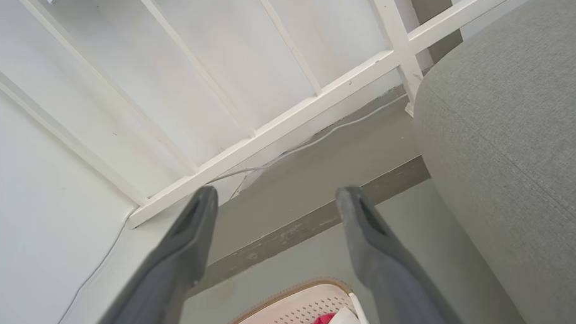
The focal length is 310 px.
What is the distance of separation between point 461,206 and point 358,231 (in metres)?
0.359

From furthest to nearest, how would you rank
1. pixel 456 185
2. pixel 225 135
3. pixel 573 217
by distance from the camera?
pixel 225 135 → pixel 456 185 → pixel 573 217

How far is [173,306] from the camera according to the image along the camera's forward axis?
71 mm

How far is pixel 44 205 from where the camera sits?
751mm

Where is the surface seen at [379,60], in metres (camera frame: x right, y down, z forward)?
(0.209, -0.231, 0.722)

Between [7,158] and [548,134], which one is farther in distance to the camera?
[7,158]

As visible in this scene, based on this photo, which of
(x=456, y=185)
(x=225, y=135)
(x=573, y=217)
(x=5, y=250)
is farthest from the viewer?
(x=225, y=135)

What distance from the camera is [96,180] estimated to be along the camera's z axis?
0.832 meters

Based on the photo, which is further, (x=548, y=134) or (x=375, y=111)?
(x=375, y=111)

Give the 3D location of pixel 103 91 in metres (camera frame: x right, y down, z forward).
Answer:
(-0.520, -0.199, 0.836)

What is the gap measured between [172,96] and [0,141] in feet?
1.498

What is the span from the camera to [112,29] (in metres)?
0.834

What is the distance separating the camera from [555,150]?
0.817 ft

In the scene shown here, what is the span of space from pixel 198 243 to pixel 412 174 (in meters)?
0.706

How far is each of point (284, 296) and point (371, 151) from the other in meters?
0.433

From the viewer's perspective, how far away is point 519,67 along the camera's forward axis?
32.1 centimetres

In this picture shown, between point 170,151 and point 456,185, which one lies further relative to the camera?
point 170,151

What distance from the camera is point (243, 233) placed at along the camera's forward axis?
0.849 metres

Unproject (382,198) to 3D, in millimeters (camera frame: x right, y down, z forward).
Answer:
(224, 88, 746)

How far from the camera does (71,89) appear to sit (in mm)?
784

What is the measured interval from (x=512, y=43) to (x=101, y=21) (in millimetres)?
929

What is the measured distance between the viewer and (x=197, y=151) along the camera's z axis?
41.21 inches

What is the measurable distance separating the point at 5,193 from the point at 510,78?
1.006 metres
